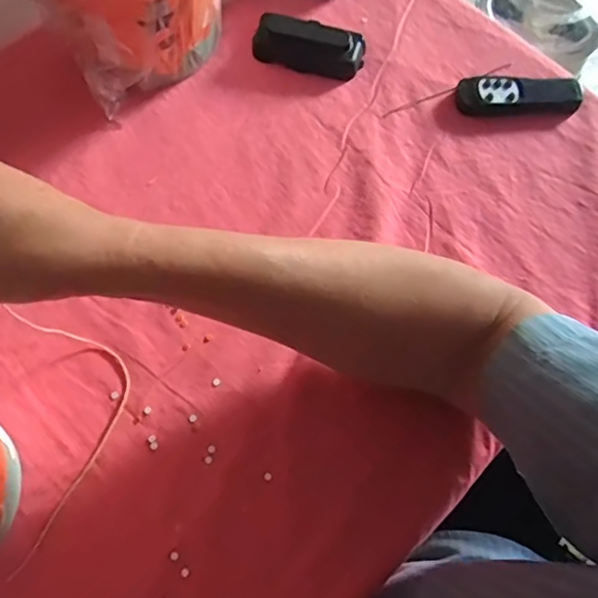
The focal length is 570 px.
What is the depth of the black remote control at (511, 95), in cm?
53.5
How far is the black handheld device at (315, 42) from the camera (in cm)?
55.3
